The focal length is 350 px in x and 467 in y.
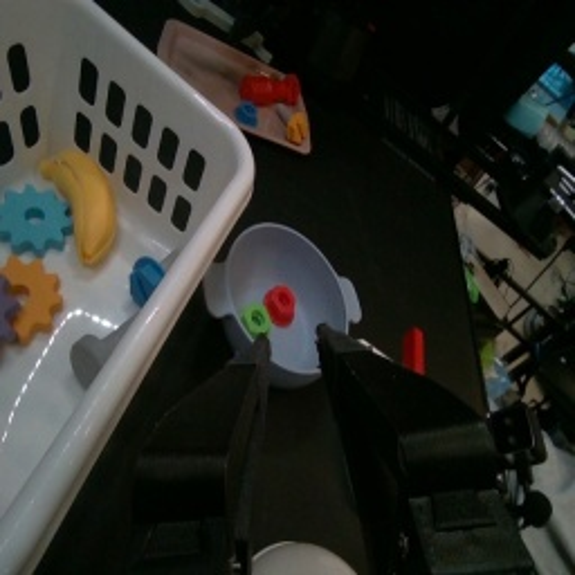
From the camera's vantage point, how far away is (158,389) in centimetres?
25.7

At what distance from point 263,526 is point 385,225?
0.345 meters

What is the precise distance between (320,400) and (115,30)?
0.265 meters

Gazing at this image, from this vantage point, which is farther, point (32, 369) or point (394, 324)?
point (394, 324)

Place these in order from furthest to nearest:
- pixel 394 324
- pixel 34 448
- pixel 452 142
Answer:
pixel 452 142 > pixel 394 324 > pixel 34 448

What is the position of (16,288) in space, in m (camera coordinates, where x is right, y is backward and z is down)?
(-0.181, -0.232, -0.001)

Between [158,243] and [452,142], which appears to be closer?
[158,243]

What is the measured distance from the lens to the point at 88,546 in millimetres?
202

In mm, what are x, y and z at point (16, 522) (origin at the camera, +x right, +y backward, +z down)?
(-85, -109, 54)

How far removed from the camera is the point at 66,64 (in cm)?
25.6

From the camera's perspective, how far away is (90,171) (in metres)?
0.274

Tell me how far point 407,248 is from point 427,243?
52 mm

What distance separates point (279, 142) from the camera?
45.0cm

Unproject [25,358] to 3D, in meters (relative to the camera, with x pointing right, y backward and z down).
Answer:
(-0.168, -0.223, 0.033)

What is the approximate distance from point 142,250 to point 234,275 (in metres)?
0.078

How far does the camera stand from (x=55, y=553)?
0.194 m

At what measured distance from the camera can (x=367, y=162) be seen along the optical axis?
544mm

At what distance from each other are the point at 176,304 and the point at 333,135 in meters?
0.423

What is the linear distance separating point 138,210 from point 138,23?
0.250 metres

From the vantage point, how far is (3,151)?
26.4 centimetres

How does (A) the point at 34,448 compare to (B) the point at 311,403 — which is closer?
(A) the point at 34,448

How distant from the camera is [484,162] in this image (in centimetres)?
67.0

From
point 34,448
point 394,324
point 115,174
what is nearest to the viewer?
point 34,448
